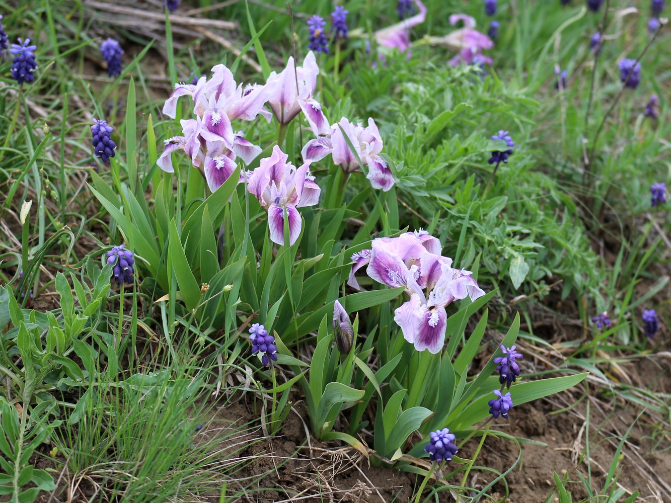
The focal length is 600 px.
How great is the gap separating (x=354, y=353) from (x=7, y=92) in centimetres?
205

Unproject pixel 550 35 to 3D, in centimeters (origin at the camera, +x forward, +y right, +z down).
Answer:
(440, 159, -159)

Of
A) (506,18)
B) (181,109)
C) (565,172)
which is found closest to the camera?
(181,109)

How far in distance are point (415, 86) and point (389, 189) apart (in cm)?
91

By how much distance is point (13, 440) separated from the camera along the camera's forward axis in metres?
1.57

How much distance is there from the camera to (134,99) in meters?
2.18

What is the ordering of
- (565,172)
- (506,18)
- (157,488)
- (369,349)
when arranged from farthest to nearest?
(506,18) > (565,172) > (369,349) > (157,488)

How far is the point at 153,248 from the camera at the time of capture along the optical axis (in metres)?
2.00

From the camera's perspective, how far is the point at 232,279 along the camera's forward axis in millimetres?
1819

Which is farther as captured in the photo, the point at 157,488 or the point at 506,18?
the point at 506,18

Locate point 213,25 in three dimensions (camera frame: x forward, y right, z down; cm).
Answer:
(347, -71, -131)

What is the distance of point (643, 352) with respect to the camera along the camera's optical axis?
274 centimetres

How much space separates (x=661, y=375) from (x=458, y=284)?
1587 mm

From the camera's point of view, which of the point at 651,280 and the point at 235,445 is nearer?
the point at 235,445

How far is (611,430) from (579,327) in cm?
51

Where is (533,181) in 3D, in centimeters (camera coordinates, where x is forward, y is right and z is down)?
(285, 94, -33)

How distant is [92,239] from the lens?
7.52ft

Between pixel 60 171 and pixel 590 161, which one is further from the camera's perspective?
pixel 590 161

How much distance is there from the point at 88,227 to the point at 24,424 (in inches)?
37.1

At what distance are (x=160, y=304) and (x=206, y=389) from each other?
338mm

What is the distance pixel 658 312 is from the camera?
3027mm

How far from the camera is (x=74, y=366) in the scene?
1705 millimetres

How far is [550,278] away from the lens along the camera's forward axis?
2.75 meters
